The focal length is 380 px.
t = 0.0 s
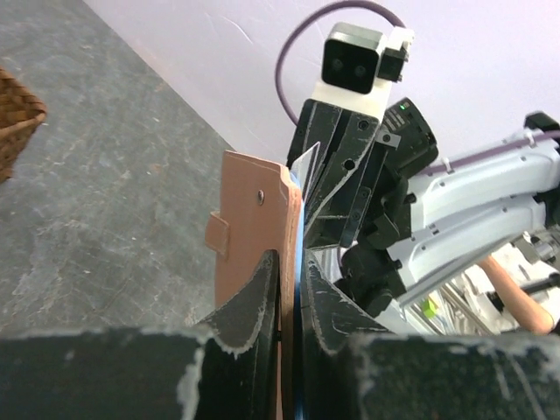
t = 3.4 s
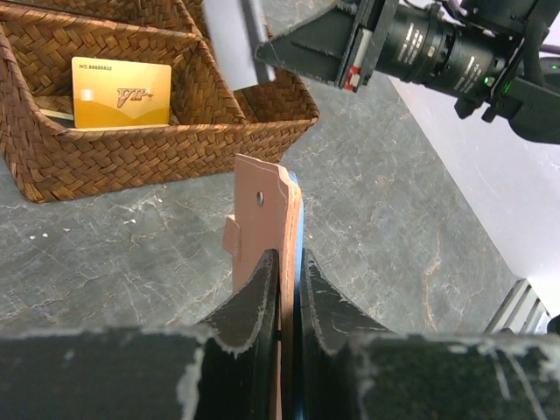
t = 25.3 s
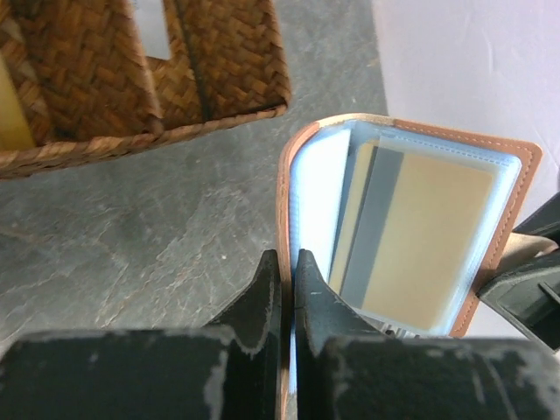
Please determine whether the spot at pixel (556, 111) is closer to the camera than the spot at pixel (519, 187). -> No.
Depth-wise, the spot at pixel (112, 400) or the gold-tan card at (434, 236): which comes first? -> The spot at pixel (112, 400).
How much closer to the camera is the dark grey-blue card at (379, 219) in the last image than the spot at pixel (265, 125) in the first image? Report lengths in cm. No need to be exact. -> 60 centimetres.
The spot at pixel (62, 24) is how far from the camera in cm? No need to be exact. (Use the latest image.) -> About 17 centimetres.
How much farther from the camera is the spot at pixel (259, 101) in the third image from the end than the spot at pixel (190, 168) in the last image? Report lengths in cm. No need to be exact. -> 48 centimetres.
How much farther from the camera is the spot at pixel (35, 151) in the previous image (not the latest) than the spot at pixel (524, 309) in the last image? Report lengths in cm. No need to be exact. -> 4 centimetres.
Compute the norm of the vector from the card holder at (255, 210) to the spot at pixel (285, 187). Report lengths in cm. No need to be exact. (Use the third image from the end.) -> About 5 centimetres.
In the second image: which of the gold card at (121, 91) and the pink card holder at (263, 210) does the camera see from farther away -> The gold card.
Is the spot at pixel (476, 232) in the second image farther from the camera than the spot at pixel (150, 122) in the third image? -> Yes.
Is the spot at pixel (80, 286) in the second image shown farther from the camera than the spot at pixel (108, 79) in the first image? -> No.
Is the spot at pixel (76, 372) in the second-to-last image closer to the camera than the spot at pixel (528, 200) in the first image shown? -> Yes.
